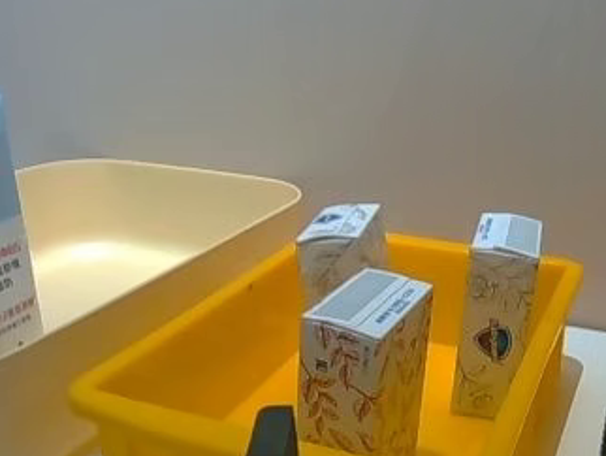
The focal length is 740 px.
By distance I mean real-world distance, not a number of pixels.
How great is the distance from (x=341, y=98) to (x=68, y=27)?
25.0 cm

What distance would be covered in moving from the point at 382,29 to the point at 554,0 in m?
0.12

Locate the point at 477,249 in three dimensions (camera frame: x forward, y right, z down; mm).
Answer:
(362, 87, 11)

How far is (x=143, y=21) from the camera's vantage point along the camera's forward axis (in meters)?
0.61

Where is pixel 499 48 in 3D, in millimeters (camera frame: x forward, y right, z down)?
(480, 129, -118)

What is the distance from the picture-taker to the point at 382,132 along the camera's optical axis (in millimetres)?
538

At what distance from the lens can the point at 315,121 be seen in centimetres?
56.2

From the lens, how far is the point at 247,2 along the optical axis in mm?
560

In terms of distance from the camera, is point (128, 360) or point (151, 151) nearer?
point (128, 360)

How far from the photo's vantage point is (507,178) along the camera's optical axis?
1.646 feet

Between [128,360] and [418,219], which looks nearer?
[128,360]

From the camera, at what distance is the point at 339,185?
0.57 m

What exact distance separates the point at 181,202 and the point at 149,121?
7.1 centimetres

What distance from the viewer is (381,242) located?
0.42m

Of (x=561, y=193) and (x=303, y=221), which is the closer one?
(x=561, y=193)

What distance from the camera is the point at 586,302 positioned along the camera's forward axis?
500 mm

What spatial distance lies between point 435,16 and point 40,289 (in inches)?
14.25

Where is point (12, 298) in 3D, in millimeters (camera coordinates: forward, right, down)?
(422, -155, 39)

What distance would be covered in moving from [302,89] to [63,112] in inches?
9.38

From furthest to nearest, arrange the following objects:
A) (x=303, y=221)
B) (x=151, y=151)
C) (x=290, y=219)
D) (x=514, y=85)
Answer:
(x=151, y=151) > (x=303, y=221) > (x=290, y=219) > (x=514, y=85)

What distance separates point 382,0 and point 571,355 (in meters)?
0.27

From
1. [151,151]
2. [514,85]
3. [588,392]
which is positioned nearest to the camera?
[588,392]

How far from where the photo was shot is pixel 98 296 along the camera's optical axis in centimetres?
58.4
